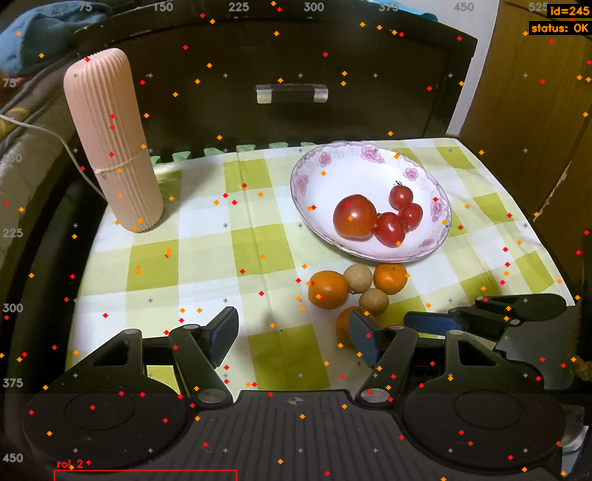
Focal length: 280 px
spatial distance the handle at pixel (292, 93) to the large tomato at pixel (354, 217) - 18 cm.
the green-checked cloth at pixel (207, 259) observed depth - 25 cm.
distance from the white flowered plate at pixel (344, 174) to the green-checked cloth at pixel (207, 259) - 19 cm.
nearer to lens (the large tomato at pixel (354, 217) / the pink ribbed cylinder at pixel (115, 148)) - The pink ribbed cylinder.
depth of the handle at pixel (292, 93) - 29 cm.
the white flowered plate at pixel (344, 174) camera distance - 32 cm.
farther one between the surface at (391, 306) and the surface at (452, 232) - The surface at (452, 232).
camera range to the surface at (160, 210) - 27 cm.
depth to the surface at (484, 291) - 25 cm.
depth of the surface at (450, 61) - 28 cm.
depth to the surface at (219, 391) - 6 cm.
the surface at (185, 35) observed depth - 22 cm.
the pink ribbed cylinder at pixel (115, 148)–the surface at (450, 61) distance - 42 cm.
